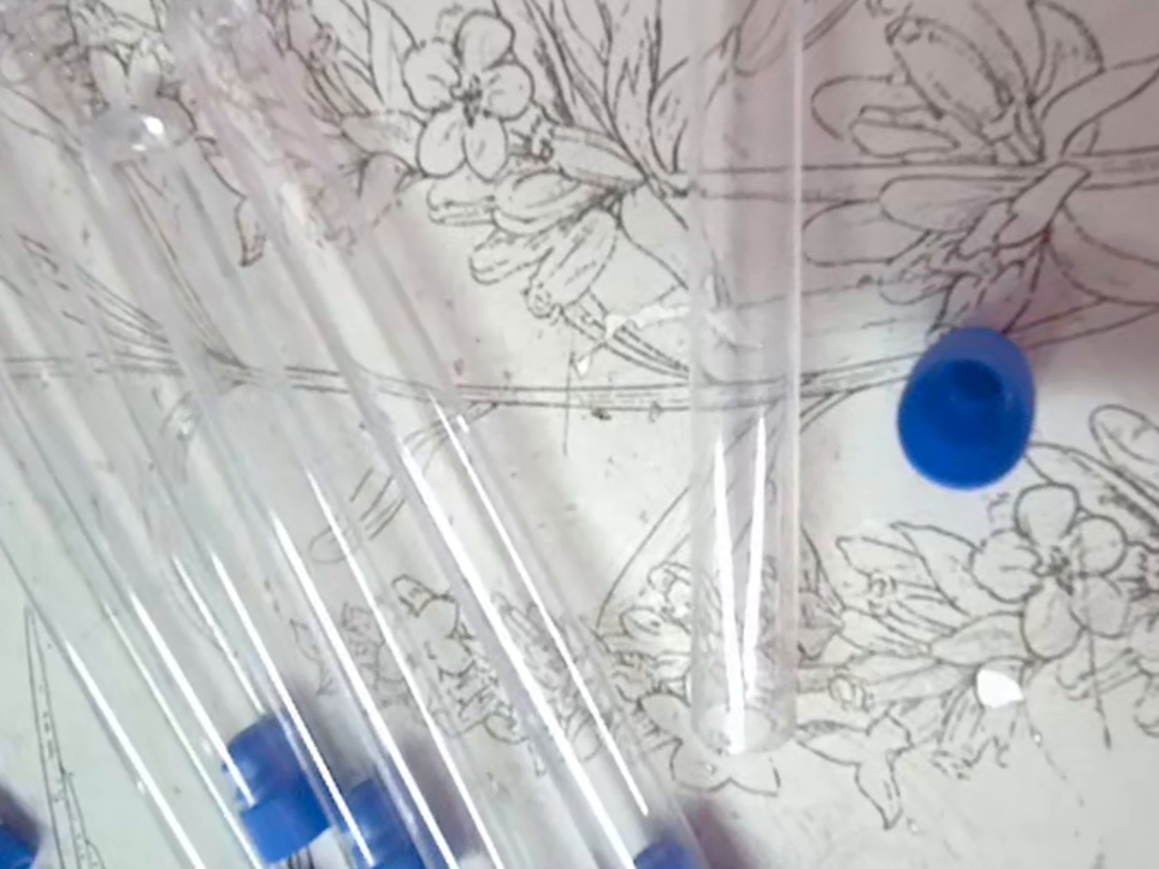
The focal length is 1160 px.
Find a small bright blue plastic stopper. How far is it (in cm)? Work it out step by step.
Pixel: (965, 400)
Edges: (900, 394), (1032, 420)
Apparent size = √((1032 - 900)² + (420 - 394)²) = 135 px
Actual size ≈ 1.5 cm
Depth = focal length · actual size / apparent size = 1160 · 1.5 / 135 = 12.9 cm
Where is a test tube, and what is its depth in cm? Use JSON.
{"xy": [241, 85], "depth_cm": 17.9}
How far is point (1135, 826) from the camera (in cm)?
15.7
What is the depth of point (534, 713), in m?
0.189
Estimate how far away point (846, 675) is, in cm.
16.7
